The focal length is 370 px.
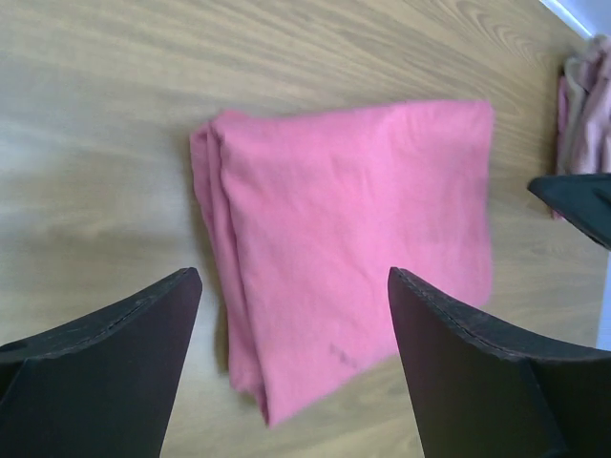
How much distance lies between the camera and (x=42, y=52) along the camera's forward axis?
0.189m

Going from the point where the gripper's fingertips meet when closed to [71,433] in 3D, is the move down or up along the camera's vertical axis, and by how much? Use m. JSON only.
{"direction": "down", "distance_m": 0.023}

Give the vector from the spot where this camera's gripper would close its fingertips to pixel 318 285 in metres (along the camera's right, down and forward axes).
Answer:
(0.013, 0.019, 0.108)

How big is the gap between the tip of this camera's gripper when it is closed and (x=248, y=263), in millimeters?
82

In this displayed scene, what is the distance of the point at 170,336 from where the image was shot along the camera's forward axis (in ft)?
0.393

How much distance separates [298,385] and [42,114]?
222mm

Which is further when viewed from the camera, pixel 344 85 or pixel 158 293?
pixel 344 85

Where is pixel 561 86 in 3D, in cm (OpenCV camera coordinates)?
(33.4, -19.5, 48.6)

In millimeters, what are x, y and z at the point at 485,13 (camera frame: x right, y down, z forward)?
(185, -230, 386)

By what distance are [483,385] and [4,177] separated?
0.743ft

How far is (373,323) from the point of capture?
0.971ft

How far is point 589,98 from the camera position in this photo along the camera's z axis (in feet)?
1.482

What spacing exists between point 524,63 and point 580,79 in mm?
91

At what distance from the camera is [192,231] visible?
0.241 m

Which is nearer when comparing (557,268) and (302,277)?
(302,277)

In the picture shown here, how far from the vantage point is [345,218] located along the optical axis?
265 mm

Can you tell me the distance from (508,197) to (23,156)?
46.3 centimetres

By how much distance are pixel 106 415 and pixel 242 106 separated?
211 mm

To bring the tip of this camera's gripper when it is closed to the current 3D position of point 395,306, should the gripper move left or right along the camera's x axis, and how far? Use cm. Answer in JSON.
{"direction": "right", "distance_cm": 3.9}

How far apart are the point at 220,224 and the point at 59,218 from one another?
0.280 feet

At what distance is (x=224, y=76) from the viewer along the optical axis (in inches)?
9.54

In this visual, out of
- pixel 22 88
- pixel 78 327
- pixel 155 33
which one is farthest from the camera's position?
pixel 155 33

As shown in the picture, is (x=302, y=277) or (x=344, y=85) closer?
(x=302, y=277)

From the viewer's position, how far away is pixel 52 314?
203 millimetres

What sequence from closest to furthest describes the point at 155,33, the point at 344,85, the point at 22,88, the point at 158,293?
the point at 158,293
the point at 22,88
the point at 155,33
the point at 344,85

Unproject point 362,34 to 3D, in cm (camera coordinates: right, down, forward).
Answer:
(4.4, -16.2, 30.1)

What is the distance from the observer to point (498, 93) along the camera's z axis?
0.413m
